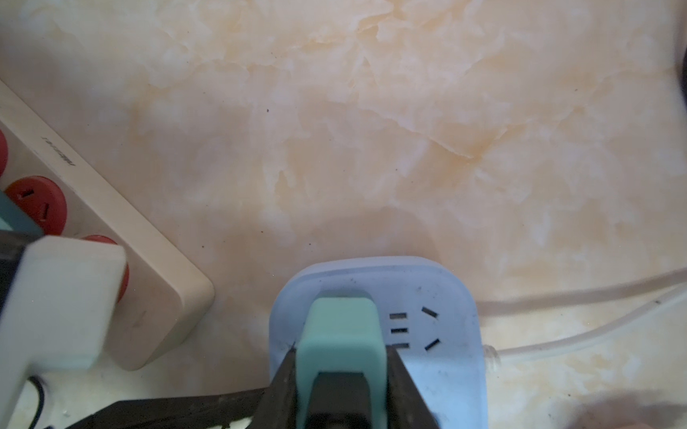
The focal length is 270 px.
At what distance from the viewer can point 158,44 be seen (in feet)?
0.560

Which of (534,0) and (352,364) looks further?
(534,0)

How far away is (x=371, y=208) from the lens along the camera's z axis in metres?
0.160

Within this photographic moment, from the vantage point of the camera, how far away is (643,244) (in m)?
0.152

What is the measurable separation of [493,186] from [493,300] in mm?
62

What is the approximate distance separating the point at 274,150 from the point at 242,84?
0.147ft

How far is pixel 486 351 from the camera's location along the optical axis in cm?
15.2

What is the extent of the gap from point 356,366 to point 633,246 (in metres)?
0.179

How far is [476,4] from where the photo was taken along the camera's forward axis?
0.164 meters

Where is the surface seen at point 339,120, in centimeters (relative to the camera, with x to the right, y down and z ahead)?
(-0.3, -5.4, 16.3)

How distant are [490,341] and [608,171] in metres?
0.114

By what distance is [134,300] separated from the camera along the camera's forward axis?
5.24 inches

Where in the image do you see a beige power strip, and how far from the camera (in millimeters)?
[156,292], 133 millimeters

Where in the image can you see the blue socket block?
[445, 374]

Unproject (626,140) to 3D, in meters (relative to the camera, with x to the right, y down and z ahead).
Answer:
(0.165, -0.040, 0.155)

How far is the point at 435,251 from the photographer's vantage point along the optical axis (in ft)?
0.514

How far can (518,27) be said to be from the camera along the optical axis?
0.162m

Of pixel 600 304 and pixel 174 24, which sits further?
pixel 174 24

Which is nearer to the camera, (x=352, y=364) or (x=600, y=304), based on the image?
(x=352, y=364)
